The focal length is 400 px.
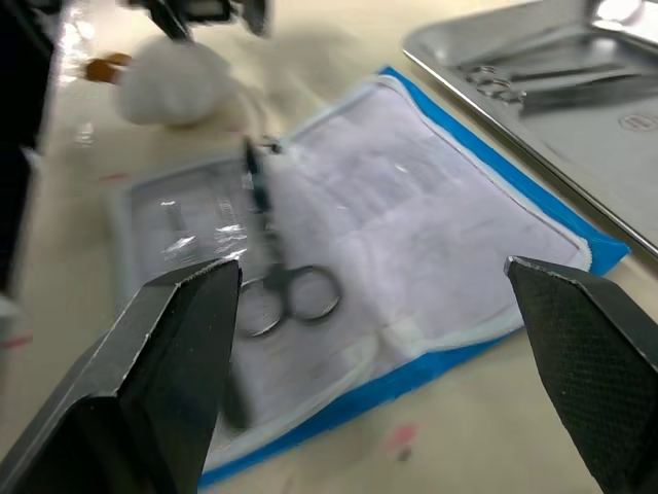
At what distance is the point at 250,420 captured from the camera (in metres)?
0.128

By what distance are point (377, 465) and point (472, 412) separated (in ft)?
0.113

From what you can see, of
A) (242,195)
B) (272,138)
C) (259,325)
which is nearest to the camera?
(259,325)

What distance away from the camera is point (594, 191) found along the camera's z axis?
0.188m

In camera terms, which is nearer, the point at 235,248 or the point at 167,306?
the point at 167,306

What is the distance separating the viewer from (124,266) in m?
0.179

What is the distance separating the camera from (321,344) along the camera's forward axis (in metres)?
0.144

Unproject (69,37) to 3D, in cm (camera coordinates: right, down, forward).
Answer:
(-29.4, -23.2, 44.5)

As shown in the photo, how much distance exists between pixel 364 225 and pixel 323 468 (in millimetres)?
100

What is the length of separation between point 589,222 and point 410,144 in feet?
0.307

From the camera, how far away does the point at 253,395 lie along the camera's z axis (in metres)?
0.133

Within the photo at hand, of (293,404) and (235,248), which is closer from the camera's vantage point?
(293,404)

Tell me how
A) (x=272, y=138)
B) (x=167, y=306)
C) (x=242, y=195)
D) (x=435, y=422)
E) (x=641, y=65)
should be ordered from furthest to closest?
(x=641, y=65) → (x=272, y=138) → (x=242, y=195) → (x=435, y=422) → (x=167, y=306)

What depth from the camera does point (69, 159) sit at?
0.849ft

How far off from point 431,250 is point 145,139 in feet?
0.659

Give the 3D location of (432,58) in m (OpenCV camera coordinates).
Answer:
(0.073, -0.134, 0.289)

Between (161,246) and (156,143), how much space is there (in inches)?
4.02

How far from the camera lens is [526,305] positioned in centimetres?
9.3

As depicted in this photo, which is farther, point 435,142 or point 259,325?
point 435,142

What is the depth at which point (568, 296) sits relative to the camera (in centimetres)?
7.5

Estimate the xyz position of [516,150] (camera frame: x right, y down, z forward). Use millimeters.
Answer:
(99, -50, 214)

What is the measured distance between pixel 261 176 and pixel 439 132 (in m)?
0.100

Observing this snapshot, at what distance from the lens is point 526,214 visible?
0.177 m
